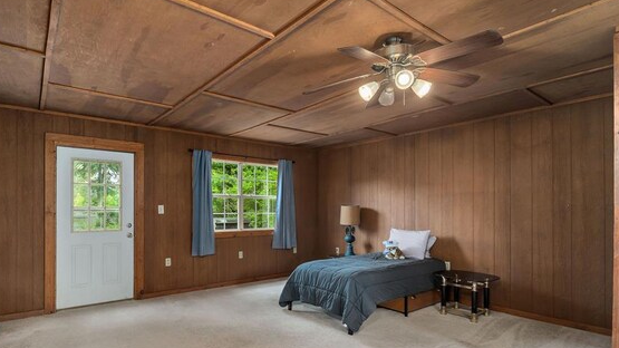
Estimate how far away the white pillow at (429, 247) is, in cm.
485.9
